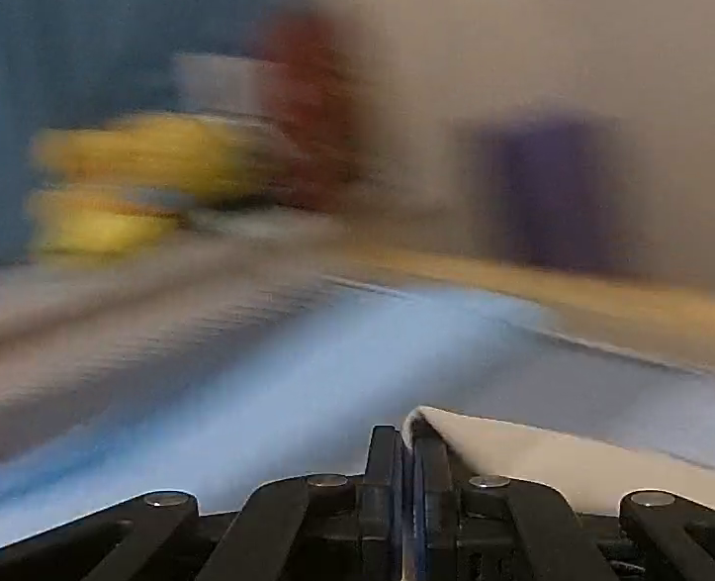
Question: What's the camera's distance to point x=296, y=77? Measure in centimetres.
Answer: 125.2

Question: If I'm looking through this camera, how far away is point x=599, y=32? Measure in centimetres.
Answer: 108.4

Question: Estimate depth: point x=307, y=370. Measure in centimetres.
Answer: 75.8

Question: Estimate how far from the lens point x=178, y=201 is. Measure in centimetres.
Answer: 123.2

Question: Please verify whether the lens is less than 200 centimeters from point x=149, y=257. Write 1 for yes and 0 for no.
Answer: 1

